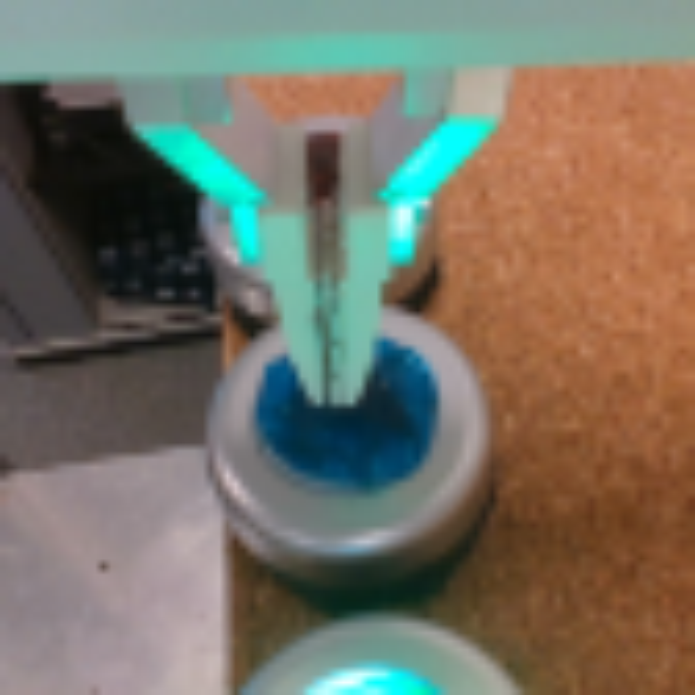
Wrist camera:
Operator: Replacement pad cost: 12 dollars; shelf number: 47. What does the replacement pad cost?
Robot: The replacement pad costs 12 dollars.
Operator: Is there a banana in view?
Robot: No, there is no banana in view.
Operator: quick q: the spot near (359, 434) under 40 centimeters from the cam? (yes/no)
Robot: Yes
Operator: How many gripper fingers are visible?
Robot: Two fingers
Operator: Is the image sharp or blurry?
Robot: Blurry
